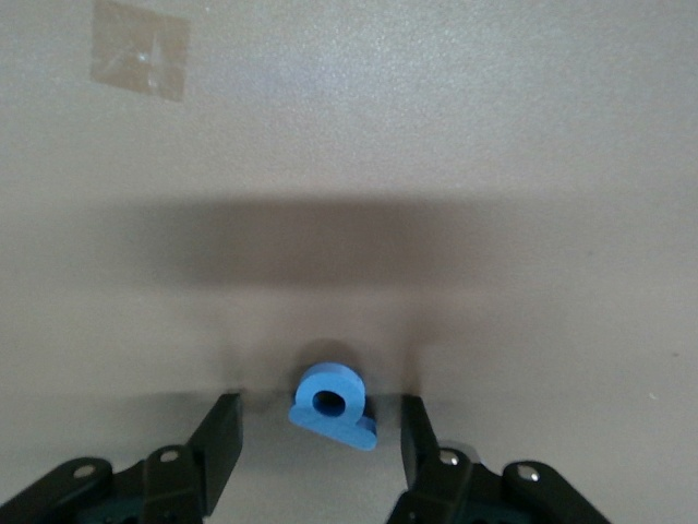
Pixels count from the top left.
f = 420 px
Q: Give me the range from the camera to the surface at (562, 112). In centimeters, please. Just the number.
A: 12.6
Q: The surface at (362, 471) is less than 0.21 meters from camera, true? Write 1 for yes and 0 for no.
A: 1
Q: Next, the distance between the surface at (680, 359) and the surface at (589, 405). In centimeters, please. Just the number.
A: 3.3
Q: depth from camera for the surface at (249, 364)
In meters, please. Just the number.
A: 0.152
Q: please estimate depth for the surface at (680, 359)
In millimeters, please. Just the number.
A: 143
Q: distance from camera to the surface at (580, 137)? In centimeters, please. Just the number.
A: 12.7
